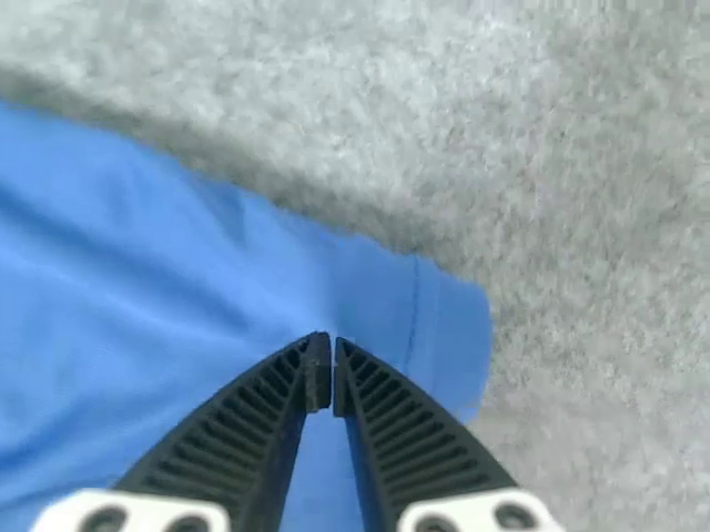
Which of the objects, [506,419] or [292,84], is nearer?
[292,84]

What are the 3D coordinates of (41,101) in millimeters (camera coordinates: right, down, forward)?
(-93, -48, 144)

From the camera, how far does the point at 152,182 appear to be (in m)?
0.136

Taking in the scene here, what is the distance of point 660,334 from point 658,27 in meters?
0.102

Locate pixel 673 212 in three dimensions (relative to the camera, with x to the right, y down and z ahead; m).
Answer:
(0.103, -0.018, 0.168)

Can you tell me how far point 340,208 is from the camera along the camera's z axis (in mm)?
158

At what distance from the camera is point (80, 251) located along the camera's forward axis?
0.139 m

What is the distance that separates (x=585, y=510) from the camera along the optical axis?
192mm

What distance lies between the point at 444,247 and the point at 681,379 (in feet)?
0.338

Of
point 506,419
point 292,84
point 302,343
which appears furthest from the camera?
point 506,419

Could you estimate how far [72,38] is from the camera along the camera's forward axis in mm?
141

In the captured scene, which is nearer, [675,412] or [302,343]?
[302,343]

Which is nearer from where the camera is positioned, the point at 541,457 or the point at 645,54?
the point at 645,54

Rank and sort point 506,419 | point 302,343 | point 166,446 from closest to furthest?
point 166,446
point 302,343
point 506,419

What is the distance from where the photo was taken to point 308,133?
0.152 meters

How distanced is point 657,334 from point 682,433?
4.4 centimetres

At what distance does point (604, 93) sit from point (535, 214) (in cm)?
4.2

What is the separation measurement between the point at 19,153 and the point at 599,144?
0.555ft

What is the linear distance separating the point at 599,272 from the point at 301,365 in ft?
0.360

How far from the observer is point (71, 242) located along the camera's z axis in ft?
0.453

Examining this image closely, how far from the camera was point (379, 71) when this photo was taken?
15.0 cm

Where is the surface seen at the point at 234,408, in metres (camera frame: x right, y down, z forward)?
(-0.027, 0.029, 0.102)

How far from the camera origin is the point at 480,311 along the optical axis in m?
0.162
